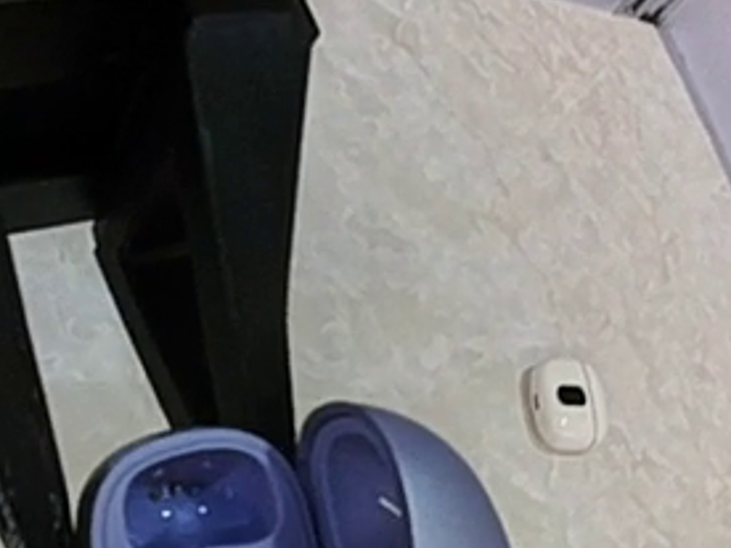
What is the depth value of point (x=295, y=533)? Approximately 10.4 cm
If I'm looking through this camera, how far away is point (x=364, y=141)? Approximately 54.9 cm
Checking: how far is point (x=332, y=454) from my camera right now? Approximately 10.4 cm
